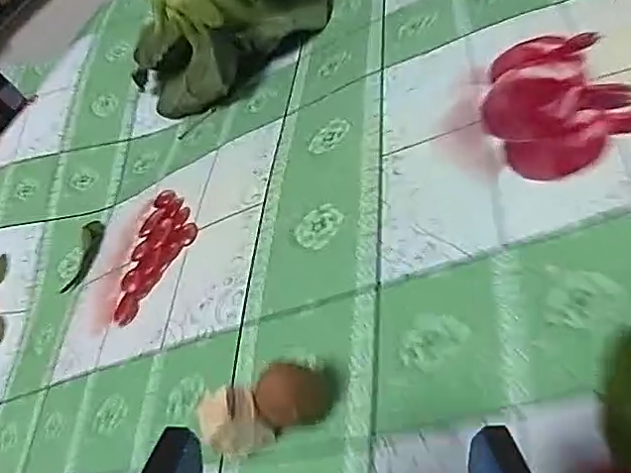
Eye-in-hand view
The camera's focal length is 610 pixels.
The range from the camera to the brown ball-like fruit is 18.1 centimeters.
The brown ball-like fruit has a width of 2.3 centimeters.
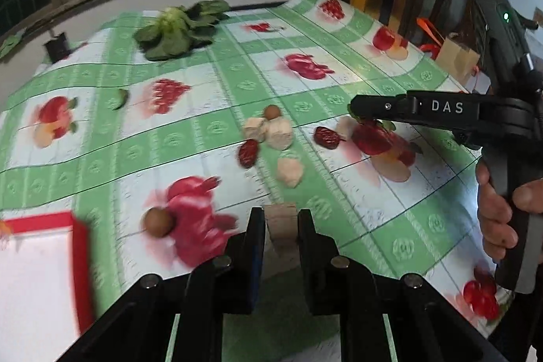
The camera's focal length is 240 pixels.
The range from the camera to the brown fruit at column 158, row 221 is 15.7 centimeters.
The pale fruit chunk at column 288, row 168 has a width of 2.2 centimeters.
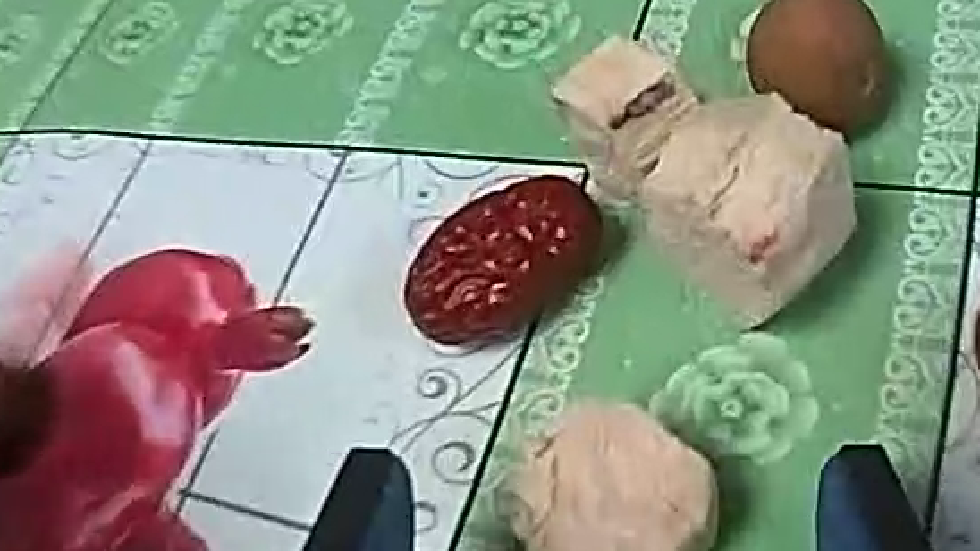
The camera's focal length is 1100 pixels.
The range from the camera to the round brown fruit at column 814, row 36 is 15.1 centimeters.
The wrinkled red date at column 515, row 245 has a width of 1.9 centimeters.
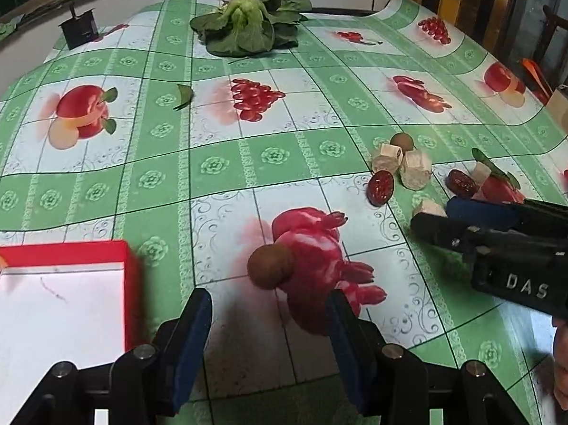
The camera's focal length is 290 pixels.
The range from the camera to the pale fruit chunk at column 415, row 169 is 19.3 centimeters.
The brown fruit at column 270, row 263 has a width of 2.6 centimeters.
